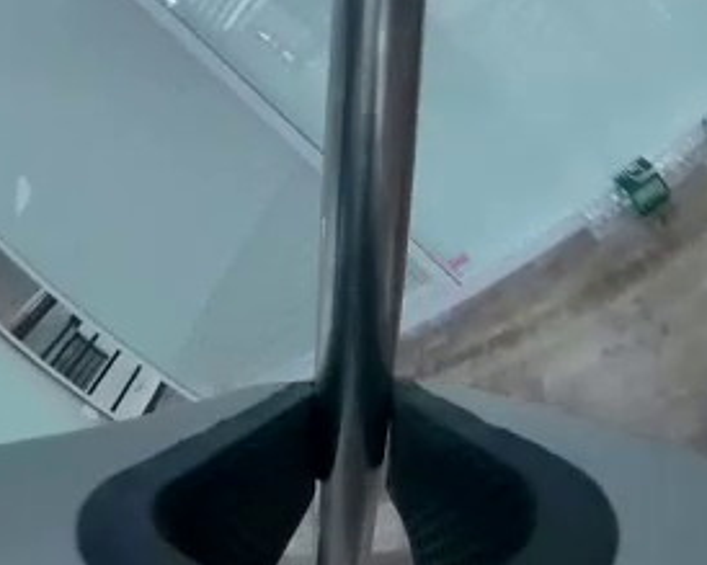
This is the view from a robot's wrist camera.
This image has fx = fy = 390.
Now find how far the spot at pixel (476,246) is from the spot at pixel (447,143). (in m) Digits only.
0.257
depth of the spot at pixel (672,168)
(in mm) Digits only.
616
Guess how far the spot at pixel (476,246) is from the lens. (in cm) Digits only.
84.8
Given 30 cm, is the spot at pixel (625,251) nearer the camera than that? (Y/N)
N
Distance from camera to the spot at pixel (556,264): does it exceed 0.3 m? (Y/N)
Y
